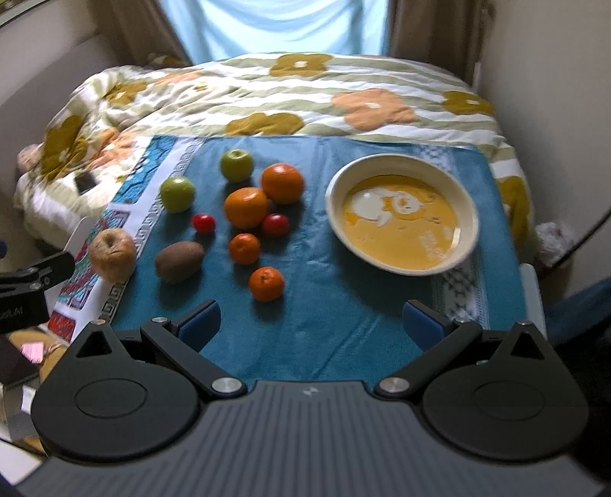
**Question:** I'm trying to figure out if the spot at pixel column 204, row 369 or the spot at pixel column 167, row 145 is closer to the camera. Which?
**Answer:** spot at pixel column 204, row 369

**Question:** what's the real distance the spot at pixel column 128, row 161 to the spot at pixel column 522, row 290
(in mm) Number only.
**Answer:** 1087

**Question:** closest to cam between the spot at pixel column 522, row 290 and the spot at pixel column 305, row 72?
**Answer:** spot at pixel column 522, row 290

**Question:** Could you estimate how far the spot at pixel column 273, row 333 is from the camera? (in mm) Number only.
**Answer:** 286

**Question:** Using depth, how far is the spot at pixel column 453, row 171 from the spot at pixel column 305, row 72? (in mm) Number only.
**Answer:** 904

